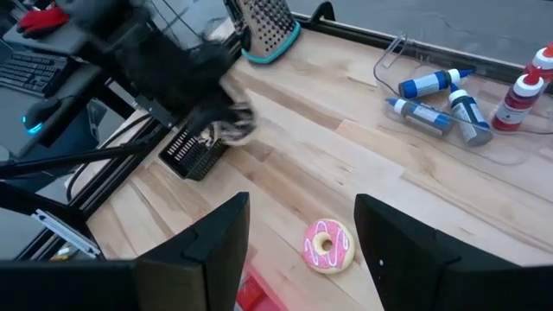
Which sits closer to the camera, the pink frosted donut or the black basket, in this frame?

the pink frosted donut

I'd like to know the width of the pink frosted donut. Report lengths in inches.

3.0 inches

